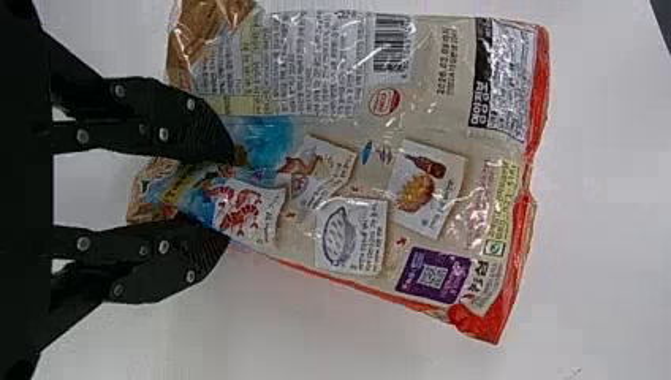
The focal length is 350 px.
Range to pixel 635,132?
32.4 cm
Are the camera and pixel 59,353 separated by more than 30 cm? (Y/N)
N
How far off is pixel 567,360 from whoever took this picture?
22.6 cm
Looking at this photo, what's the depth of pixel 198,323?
17.8 cm
